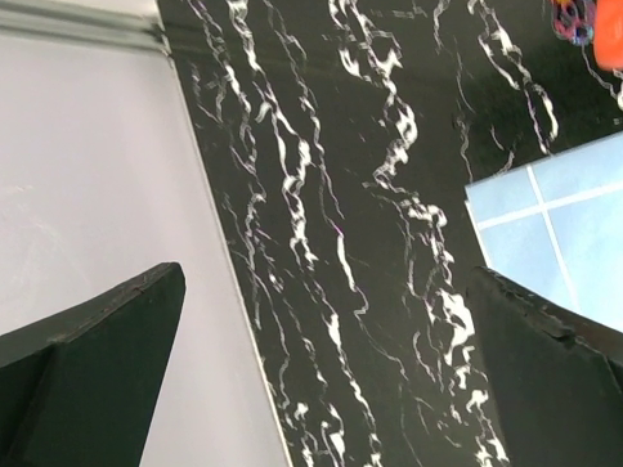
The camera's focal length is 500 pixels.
Operator: How far is the point at 615,119 from where the picture was taken?
(A) 50 inches (B) 5 inches (C) 11 inches (D) 24 inches
Robot: (C) 11 inches
Operator: depth from camera for the point at 503,327
(A) 3 inches (B) 5 inches (C) 8 inches
Robot: (B) 5 inches
Operator: How far are the point at 227,302 and the point at 175,347 from each other?
(A) 3 inches (B) 1 inch
Robot: (A) 3 inches
Operator: How far is the point at 227,302 from me, looking through this camera?
(A) 22 inches (B) 96 inches (C) 10 inches (D) 46 inches
Robot: (A) 22 inches
Operator: Kindly provide the distance between the point at 615,119 and the point at 53,137.
(A) 36 inches (B) 19 inches
Robot: (B) 19 inches
Operator: Does the point at 53,137 appear closer to the camera than the point at 609,436 in this picture?
(A) Yes (B) No
Robot: (B) No
Operator: How far away does the point at 240,273 sit from the point where this was shot?
(A) 44 inches (B) 21 inches
Robot: (B) 21 inches
